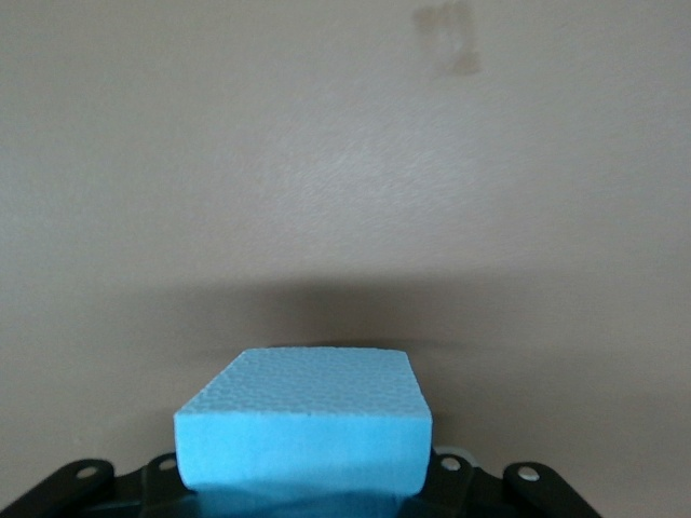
The real-world distance between the spot at 235,300 and the spot at 119,447 is approximately 80 mm.
The real-world distance between the spot at 119,384 and the spot at 102,282 is approximately 43 mm.
The real-world distance between the spot at 224,389 and the spot at 256,97 is approximately 112 mm.
The estimated depth of the spot at 224,389 from the camera is 108 mm.
Behind the spot at 479,488, at a greater camera distance, sits the spot at 119,447, by 68 mm.
Measured from the camera, the spot at 102,282 is 169 mm away.
The z-distance from the camera to the spot at 119,384 is 172 mm.
Along the camera's viewing axis, the spot at 256,97 is 163 mm out.
